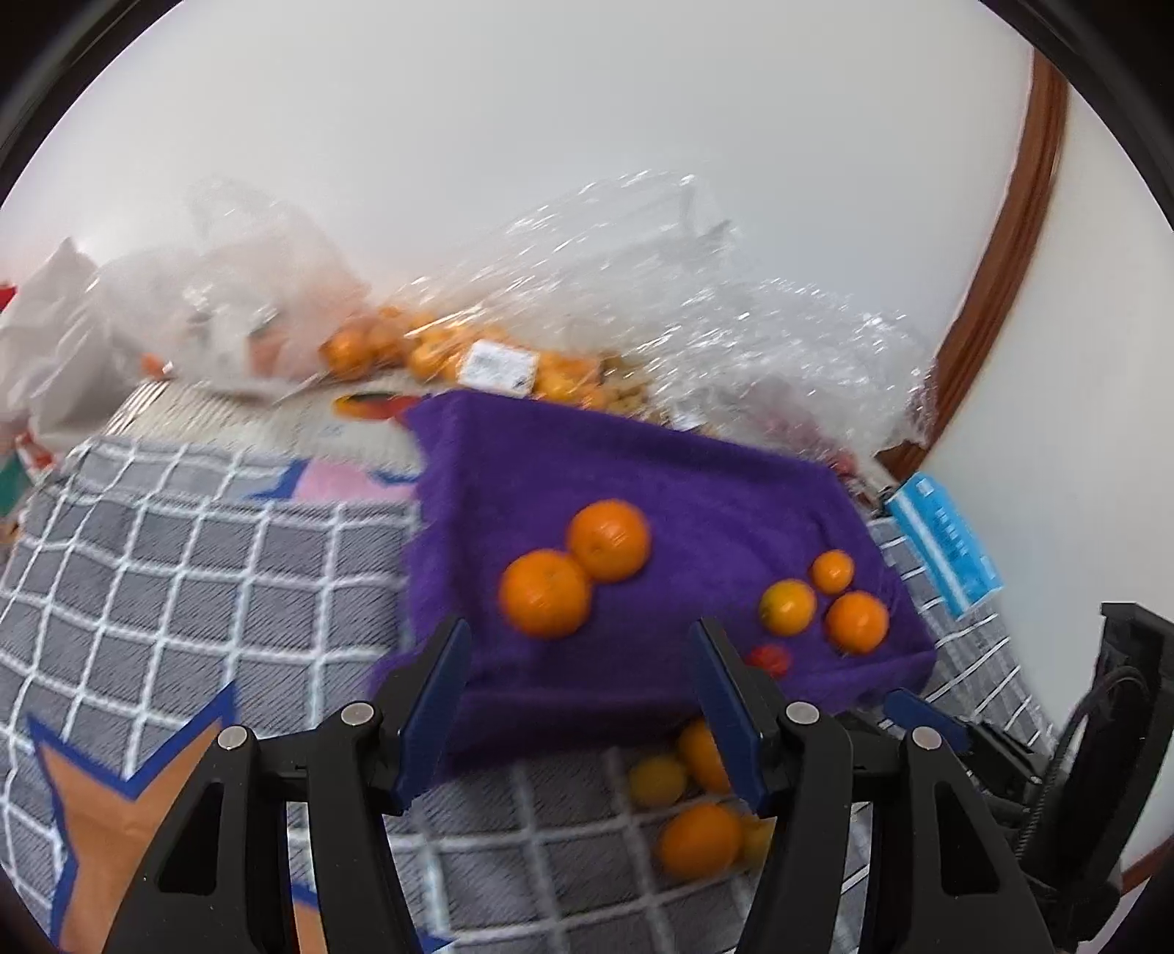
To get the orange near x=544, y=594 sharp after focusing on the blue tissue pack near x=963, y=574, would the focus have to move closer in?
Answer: yes
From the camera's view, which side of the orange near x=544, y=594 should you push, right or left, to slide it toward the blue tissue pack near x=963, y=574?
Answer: left
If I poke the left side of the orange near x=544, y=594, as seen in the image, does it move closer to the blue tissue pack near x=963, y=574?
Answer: yes
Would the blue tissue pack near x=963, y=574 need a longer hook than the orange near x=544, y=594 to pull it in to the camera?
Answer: yes
